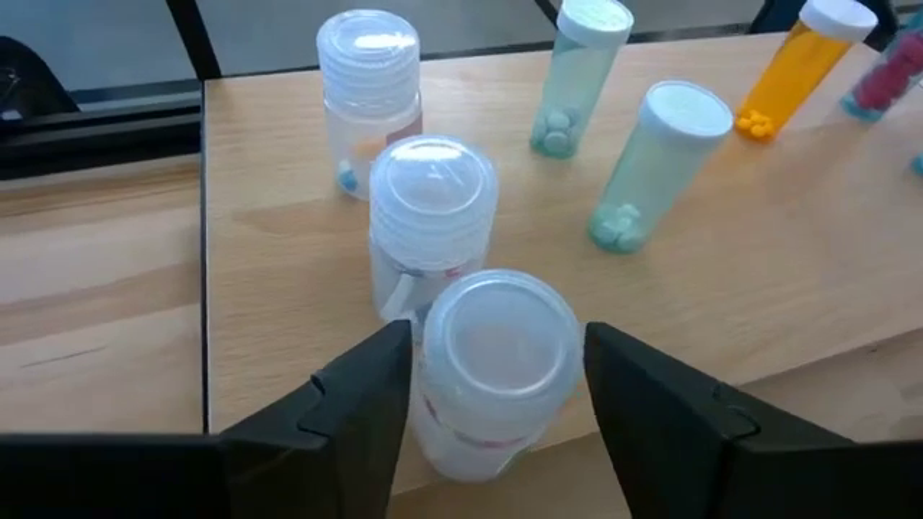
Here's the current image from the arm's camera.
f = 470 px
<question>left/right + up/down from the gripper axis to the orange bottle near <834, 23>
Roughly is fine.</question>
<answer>Right by 0.14 m / up by 0.08 m</answer>
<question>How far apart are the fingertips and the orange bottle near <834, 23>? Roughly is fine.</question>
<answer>Around 0.20 m</answer>
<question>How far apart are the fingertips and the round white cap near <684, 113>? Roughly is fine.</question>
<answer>Around 0.09 m</answer>
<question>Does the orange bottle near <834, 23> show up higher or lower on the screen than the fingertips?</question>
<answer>Higher</answer>
